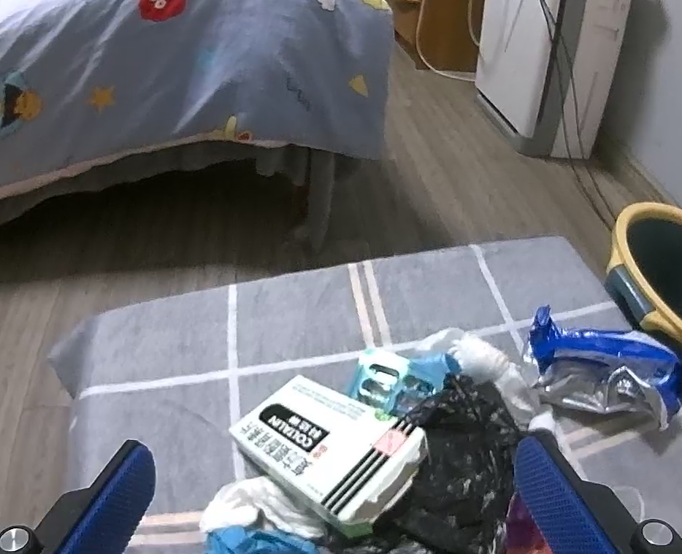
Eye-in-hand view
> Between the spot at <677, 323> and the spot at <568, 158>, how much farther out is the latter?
750 mm
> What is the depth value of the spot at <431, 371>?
315 mm
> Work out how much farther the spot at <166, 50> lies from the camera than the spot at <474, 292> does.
168 mm
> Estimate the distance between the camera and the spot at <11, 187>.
666 mm
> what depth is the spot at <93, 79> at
586 mm
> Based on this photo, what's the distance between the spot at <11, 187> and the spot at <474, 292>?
806 mm
